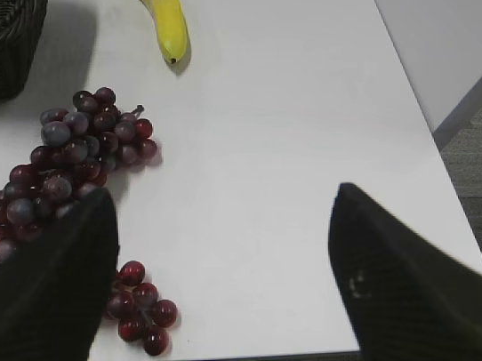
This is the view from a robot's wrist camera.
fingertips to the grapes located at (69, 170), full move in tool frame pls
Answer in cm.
Move 11.3cm left, 8.6cm down and 18.5cm forward.
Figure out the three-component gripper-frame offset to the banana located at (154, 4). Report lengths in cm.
You'd move 7.2cm left, 0.1cm up and 39.8cm forward.
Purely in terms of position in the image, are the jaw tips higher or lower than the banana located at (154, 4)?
In the image, the jaw tips appear lower than the banana located at (154, 4).
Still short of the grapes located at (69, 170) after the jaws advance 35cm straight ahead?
No
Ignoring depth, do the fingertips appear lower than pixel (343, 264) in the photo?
No.
